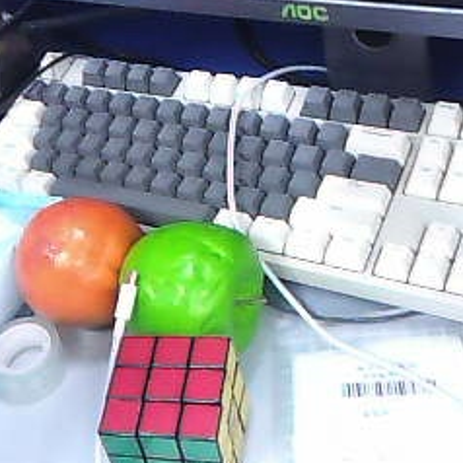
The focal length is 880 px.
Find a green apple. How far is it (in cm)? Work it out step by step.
Position in the image: (199, 273)
Edge pixels: (121, 270), (261, 292)
Apparent size = √((261 − 121)² + (292 − 270)²) = 142 px
Actual size ≈ 7.7 cm
Depth = focal length × actual size ÷ apparent size = 880 × 7.7 ÷ 142 = 47.7 cm
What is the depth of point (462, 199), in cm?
49.8
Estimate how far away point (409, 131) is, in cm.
53.7
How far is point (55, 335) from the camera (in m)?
0.514
